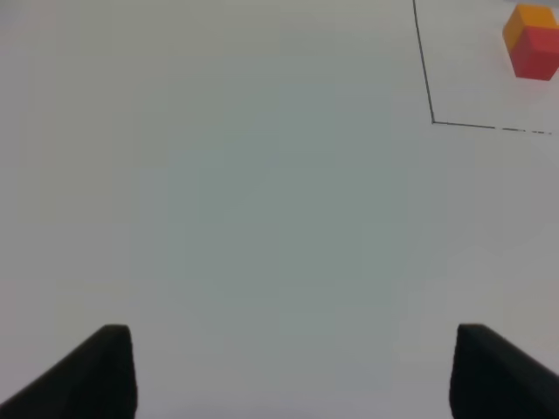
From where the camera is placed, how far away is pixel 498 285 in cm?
41.4

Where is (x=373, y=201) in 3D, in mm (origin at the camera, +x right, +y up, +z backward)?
(75, 10, -448)

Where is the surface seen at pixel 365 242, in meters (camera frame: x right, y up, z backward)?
(0.065, -0.023, -0.423)

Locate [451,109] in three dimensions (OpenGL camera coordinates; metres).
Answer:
(0.164, 0.102, -0.524)

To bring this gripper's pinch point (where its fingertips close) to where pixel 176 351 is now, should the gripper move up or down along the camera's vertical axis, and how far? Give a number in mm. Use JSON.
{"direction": "down", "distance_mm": 62}

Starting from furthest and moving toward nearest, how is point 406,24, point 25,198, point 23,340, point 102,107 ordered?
point 406,24 > point 102,107 > point 25,198 > point 23,340

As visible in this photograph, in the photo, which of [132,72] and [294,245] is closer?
[294,245]

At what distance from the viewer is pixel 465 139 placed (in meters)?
0.502

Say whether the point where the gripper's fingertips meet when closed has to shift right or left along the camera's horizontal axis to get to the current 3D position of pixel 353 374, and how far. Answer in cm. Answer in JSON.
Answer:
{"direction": "right", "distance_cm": 4.3}

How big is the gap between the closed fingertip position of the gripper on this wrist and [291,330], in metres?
0.254

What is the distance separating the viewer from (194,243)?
0.405 meters

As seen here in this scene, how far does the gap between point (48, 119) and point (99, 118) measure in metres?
0.042

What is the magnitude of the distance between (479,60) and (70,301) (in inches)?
18.43

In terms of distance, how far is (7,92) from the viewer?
18.64 inches

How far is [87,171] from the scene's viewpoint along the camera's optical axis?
1.420 ft

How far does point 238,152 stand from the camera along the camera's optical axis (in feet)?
1.519

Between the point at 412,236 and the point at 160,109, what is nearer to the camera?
the point at 412,236

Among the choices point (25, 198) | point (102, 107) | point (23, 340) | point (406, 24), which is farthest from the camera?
point (406, 24)

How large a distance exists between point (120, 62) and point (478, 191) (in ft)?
1.156

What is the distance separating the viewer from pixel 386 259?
1.364 feet

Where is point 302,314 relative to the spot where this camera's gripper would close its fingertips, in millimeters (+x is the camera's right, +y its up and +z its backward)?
(10, -43, -257)

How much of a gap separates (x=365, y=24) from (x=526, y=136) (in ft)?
0.686

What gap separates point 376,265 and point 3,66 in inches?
15.00

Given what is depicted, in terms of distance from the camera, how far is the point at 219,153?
1.509 ft

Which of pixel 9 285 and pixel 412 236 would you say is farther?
pixel 412 236

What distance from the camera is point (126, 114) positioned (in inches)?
18.63

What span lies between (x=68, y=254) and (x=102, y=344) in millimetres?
307
